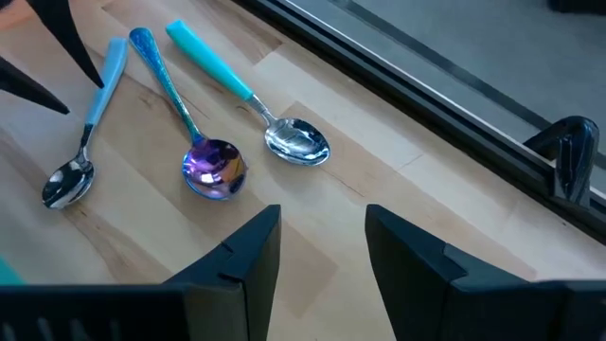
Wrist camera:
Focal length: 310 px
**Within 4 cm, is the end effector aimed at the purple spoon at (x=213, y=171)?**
no

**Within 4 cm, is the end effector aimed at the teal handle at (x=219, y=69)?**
no

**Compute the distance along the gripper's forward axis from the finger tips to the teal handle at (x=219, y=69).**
18.2 cm

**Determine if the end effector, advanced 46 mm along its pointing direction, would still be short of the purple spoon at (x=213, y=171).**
yes

